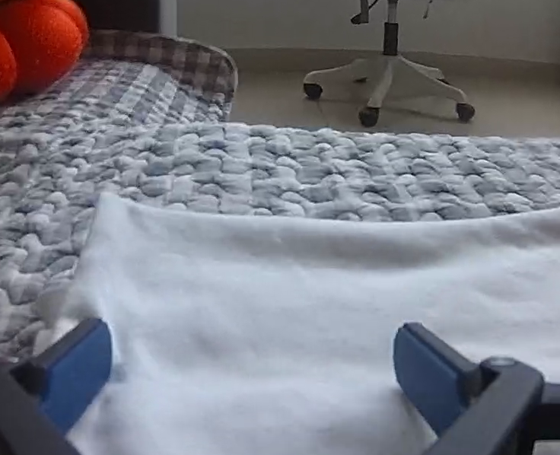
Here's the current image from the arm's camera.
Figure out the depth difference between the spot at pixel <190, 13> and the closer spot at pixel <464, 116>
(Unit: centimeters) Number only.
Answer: 38.6
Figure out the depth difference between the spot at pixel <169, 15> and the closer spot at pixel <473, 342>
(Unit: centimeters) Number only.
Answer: 61.5
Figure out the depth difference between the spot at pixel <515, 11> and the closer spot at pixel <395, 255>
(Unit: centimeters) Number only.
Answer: 198.1
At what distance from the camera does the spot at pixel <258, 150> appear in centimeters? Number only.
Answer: 36.8
